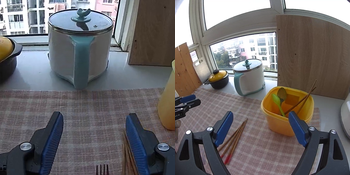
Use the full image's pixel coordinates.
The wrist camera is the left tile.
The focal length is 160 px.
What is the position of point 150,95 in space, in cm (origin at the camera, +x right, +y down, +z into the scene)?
(17.3, 2.3, 40.8)

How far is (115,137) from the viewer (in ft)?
1.035

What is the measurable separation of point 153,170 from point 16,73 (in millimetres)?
450

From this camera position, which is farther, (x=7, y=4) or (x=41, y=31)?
(x=41, y=31)

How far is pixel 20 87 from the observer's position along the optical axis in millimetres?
396

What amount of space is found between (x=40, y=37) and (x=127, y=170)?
19.93 inches

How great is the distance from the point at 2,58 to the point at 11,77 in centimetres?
7.8

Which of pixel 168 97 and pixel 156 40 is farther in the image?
pixel 156 40

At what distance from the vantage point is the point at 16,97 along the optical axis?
1.200ft

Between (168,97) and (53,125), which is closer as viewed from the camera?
(53,125)

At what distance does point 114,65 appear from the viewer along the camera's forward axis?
0.499 meters

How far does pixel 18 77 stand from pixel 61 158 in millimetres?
266

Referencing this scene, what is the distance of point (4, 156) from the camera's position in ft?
0.248

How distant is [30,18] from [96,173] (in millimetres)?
524

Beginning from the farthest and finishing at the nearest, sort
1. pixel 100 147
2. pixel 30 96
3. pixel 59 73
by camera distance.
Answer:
pixel 59 73
pixel 30 96
pixel 100 147

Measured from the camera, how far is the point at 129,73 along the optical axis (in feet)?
1.550

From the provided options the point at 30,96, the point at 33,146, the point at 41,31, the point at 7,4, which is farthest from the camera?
the point at 41,31

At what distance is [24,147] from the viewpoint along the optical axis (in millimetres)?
79

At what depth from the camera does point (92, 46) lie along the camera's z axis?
0.340 metres

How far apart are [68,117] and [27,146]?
26.4 cm

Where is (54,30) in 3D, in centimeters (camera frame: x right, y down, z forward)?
(-7.6, -12.9, 33.7)

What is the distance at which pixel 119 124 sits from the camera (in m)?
0.339

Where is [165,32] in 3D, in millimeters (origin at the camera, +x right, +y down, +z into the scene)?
(253, -174, 445)
